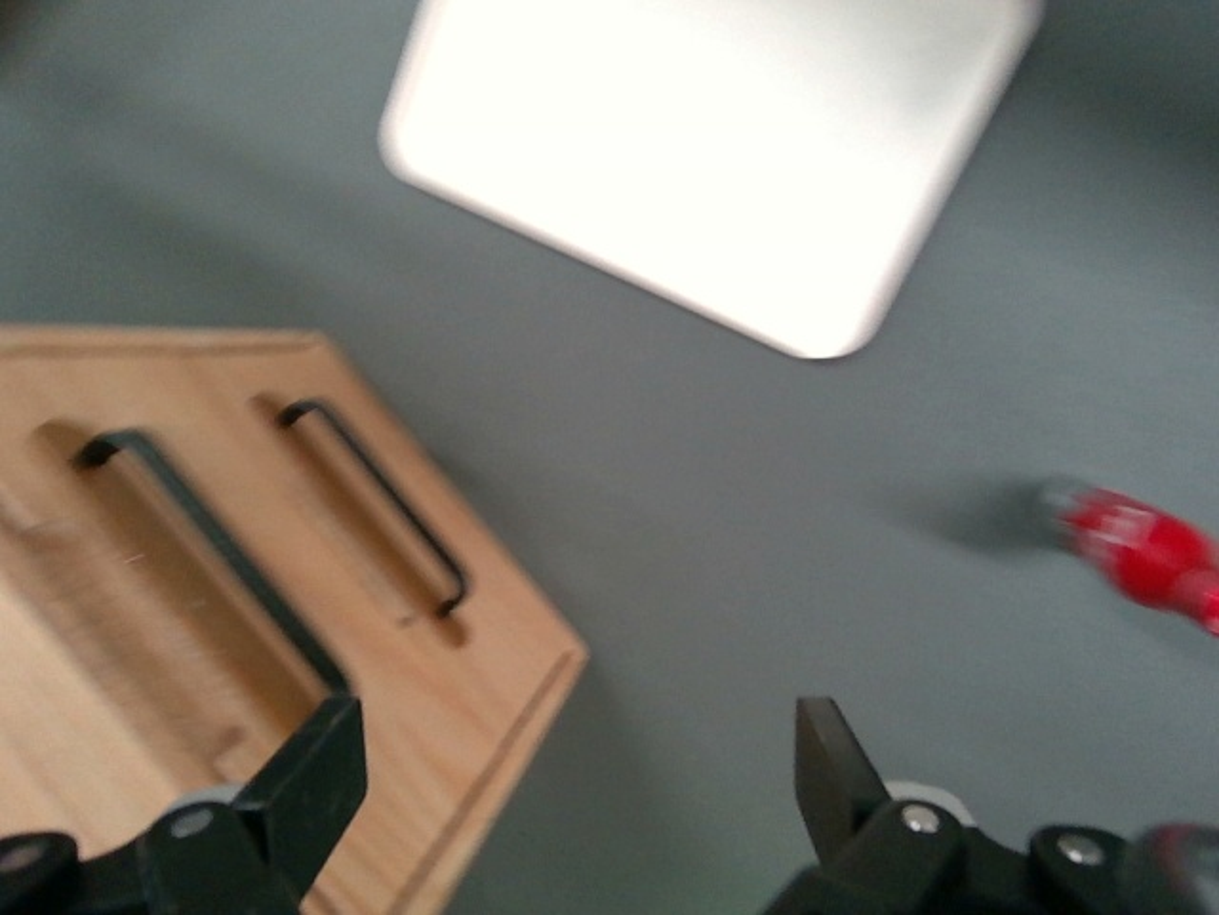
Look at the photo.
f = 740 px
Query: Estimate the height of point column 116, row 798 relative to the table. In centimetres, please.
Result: 34.3 cm.
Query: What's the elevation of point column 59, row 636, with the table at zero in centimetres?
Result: 33.1 cm.
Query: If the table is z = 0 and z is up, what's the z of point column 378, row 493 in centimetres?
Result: 10.5 cm.
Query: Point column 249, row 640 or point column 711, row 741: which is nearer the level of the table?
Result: Point column 711, row 741.
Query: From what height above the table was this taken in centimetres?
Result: 54.4 cm.
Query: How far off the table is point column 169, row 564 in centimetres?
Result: 27.0 cm.
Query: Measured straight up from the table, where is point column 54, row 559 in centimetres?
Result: 31.1 cm.
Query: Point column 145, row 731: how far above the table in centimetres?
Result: 33.0 cm.
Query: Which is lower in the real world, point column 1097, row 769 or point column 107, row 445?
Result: Point column 1097, row 769.
